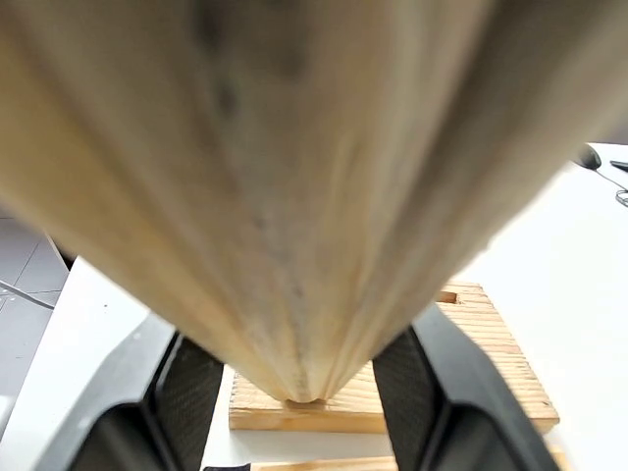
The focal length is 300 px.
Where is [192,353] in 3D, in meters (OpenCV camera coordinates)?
(-0.027, 0.023, 0.069)

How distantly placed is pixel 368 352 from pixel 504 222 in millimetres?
42

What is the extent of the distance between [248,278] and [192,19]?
3.8cm

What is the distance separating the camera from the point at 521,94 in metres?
0.04

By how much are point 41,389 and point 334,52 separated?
275mm

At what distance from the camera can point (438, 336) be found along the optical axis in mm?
65

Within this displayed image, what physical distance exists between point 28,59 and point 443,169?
0.06 metres

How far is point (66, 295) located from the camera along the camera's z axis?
10.19 inches

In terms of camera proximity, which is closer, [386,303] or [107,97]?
[107,97]

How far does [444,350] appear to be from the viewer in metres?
0.06

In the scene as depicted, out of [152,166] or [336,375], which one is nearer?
[152,166]

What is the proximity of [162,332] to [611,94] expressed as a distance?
0.09 metres

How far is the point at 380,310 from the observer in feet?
0.20

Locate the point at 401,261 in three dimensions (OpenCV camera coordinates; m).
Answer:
(0.017, 0.002, 0.054)

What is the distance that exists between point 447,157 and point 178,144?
3.8cm

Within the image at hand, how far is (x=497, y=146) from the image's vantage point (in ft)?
0.14

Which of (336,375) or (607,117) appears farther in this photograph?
(336,375)

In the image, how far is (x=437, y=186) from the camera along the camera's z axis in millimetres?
46

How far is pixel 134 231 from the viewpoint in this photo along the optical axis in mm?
47

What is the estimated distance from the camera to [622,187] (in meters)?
0.58

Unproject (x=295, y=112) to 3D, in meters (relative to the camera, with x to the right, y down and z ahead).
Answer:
(-0.002, -0.018, 0.038)
